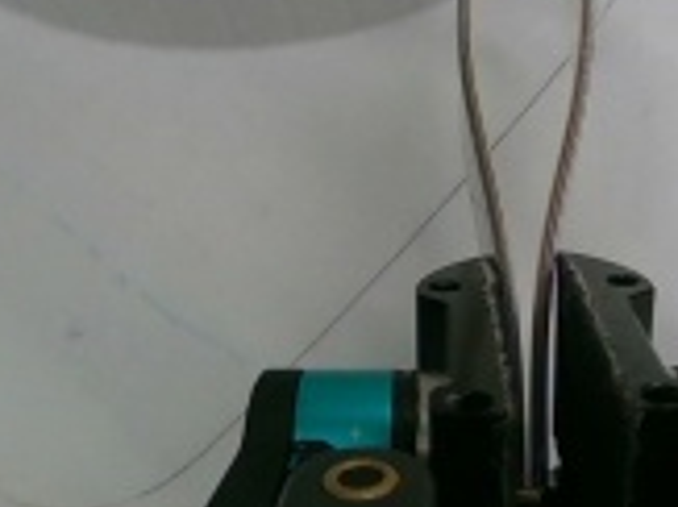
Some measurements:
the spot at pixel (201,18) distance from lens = 150 mm
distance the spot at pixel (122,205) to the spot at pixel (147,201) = 4 mm
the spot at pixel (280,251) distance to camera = 139 mm
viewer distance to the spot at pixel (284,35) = 152 mm
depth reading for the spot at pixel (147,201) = 147 mm
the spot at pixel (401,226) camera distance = 137 mm
